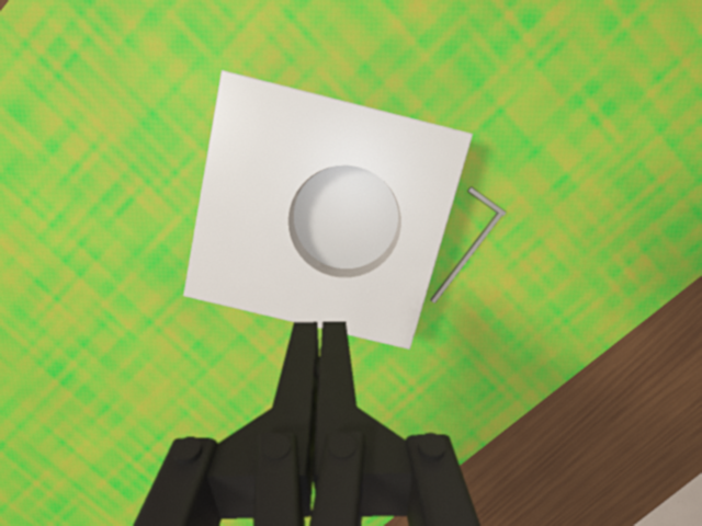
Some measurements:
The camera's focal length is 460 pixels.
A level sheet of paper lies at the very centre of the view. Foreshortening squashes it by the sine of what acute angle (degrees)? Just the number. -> 77
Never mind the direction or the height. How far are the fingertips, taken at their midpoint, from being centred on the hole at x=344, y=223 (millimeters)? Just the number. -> 19
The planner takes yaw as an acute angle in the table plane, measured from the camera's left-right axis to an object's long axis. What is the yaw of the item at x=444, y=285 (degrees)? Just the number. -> 55
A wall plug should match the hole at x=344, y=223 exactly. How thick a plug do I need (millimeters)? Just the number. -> 45
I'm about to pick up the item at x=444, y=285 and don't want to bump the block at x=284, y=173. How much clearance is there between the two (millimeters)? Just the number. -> 8
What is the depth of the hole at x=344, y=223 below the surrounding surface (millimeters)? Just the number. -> 17
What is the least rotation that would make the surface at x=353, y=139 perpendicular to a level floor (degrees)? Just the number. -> 90
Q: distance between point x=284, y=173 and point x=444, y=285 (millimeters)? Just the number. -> 90
